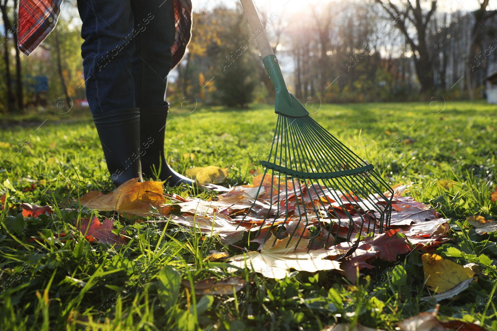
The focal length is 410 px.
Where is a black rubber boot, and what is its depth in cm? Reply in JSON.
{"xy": [156, 145], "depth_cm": 133.2}
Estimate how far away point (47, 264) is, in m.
0.689
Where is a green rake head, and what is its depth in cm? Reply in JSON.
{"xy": [315, 179], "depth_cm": 92.2}
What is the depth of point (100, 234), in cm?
83.5
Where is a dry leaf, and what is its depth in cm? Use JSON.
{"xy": [285, 258], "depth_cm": 77.7}
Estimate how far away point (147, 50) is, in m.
1.228
